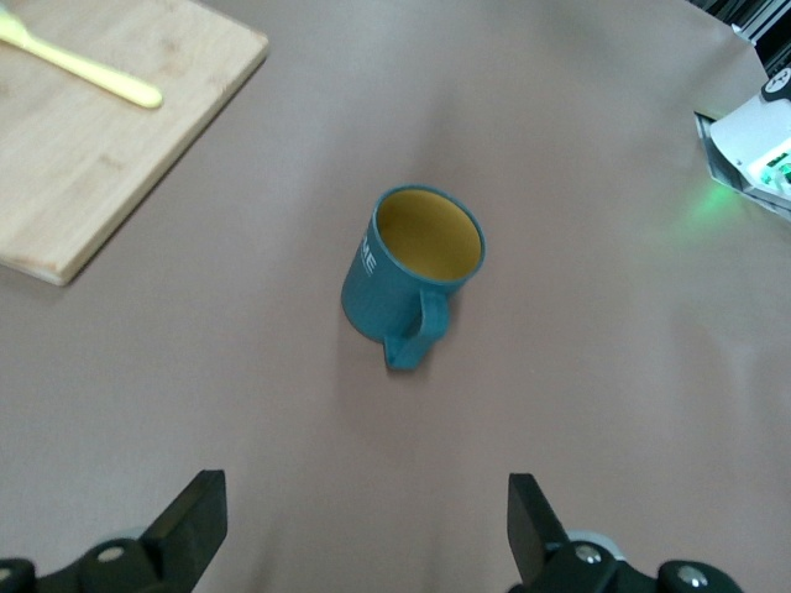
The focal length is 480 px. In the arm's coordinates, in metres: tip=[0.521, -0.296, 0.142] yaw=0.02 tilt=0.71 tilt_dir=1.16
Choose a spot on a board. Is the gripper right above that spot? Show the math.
Board: at (99, 148)
Going straight down, the gripper lands at: (300, 528)
Offset right in the image ≈ -0.176 m
Offset up in the image ≈ 0.251 m
Image right, in the arm's axes = (cos(yaw), sin(yaw)) = (cos(0.02), sin(0.02)) = (1.000, 0.020)
Image up, in the arm's axes = (-sin(yaw), cos(yaw)) = (-0.020, 1.000)
Move = offset right × image right + offset up × image up = -0.176 × (1.000, 0.020) + 0.251 × (-0.020, 1.000) = (-0.181, 0.247) m
New position = tip + move = (0.521, -0.296) + (-0.181, 0.247) = (0.340, -0.049) m
Distance to move = √((-0.181)² + 0.247²) = 0.306 m
Lined up (within 0.02 m)? 0.306 ≥ 0.02, so no
